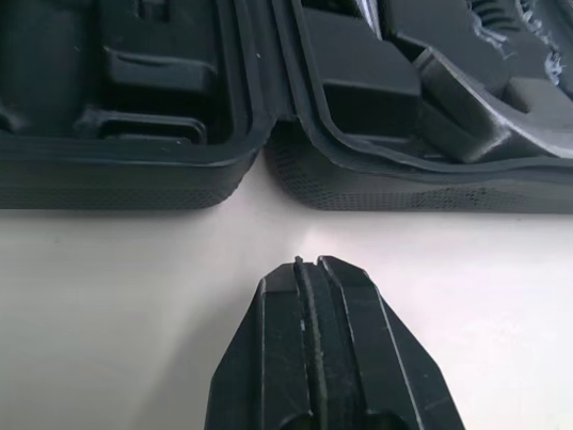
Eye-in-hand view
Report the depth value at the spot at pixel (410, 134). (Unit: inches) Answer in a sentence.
The depth of the spot at pixel (410, 134) is 5.4 in.
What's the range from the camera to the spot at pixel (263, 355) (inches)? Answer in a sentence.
The depth of the spot at pixel (263, 355) is 2.4 in.
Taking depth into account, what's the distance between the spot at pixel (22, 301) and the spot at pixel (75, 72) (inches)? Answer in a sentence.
Going straight from the spot at pixel (22, 301) to the spot at pixel (75, 72) covers 2.3 in.
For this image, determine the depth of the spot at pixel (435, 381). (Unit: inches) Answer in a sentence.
From the lens, the spot at pixel (435, 381) is about 2.4 in away.
